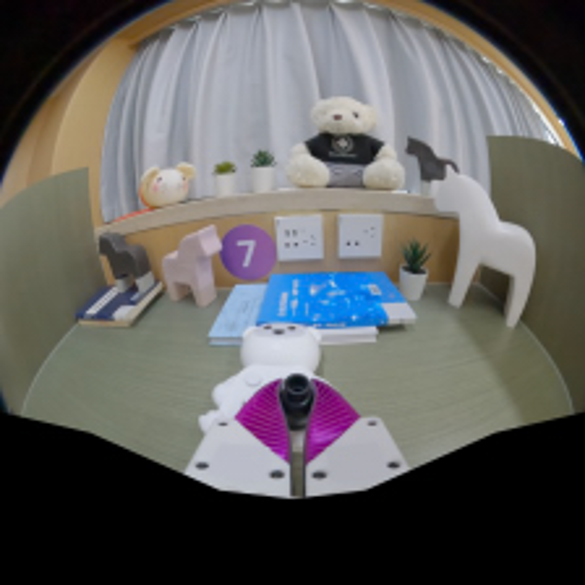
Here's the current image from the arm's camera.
How far from the camera would you say point (144, 301) is?
Answer: 40.6 centimetres.
Is it point (348, 205) or point (291, 361) that's closer to the camera?
Answer: point (291, 361)
Depth reading at point (330, 231)?
Answer: It's 41.8 centimetres away.
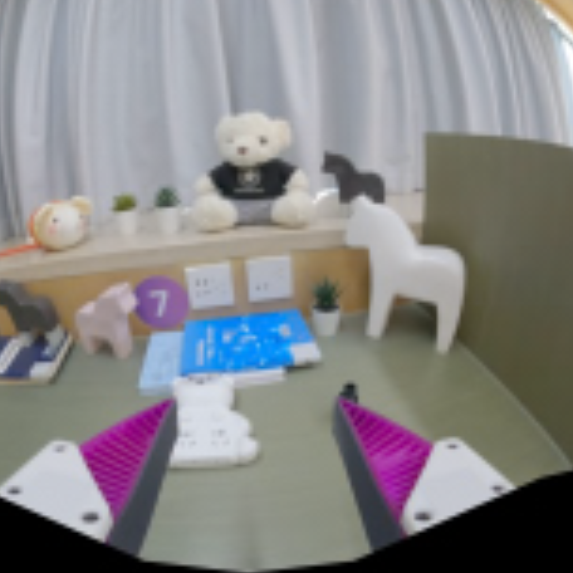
How far from the camera would you say point (363, 35) is?
Answer: 83.1 centimetres.
Is it point (163, 77) or point (269, 499) that's closer to the camera?
Answer: point (269, 499)
Depth reading at point (476, 194)?
Answer: It's 47.8 centimetres away.
